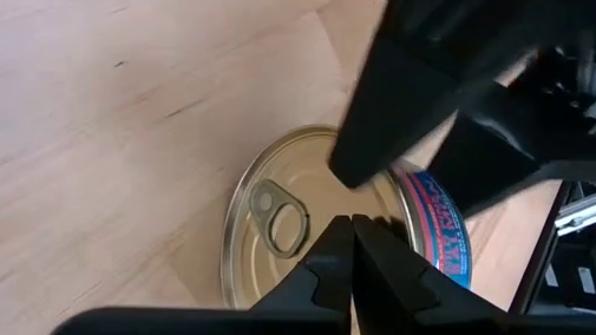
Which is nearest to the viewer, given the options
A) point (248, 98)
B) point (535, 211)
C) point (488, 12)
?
point (488, 12)

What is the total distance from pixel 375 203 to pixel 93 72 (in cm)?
10.2

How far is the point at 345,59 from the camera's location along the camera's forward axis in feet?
0.680

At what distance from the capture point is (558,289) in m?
0.543

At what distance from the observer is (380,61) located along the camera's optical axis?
9.4 cm

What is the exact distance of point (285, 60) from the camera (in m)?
0.180

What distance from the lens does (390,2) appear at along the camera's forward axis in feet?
0.311

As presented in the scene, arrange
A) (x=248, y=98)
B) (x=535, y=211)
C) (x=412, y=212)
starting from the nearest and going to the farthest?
(x=412, y=212) → (x=248, y=98) → (x=535, y=211)

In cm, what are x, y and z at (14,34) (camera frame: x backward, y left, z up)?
(-11.4, 8.5, 4.0)

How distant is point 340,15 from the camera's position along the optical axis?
0.207 m

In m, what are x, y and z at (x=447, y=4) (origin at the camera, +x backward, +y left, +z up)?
(-0.086, -0.034, 0.037)

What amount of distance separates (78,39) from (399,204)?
0.115 m

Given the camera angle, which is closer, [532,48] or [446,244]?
[532,48]

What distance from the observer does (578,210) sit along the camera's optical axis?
0.394 meters

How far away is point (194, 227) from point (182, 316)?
0.117 meters

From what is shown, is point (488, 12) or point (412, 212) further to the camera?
point (412, 212)

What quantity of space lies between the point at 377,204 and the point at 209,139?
7.5cm

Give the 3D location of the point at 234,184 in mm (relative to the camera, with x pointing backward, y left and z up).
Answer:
(-159, 26, -7)

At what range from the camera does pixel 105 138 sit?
12.9 centimetres

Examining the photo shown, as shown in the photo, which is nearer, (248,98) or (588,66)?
(588,66)

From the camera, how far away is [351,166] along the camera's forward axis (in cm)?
9.7

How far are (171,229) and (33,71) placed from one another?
2.65 inches

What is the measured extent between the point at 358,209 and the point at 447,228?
2.7 cm
